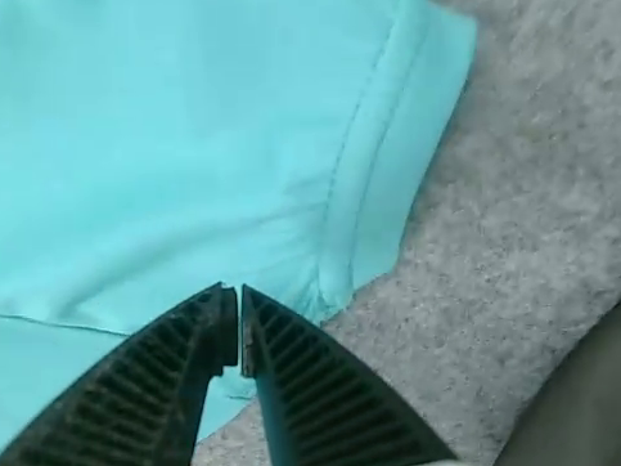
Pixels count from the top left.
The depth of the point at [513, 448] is 19.2 centimeters.
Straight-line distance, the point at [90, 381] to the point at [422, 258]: 10.7 centimeters.
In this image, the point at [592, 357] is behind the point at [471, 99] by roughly 2.5 centimeters.
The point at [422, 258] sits 17.5 centimeters from the camera.
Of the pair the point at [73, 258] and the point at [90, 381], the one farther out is the point at [73, 258].
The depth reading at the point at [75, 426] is 8.7 centimeters.
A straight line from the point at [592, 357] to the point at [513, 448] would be 3.9 centimeters long.
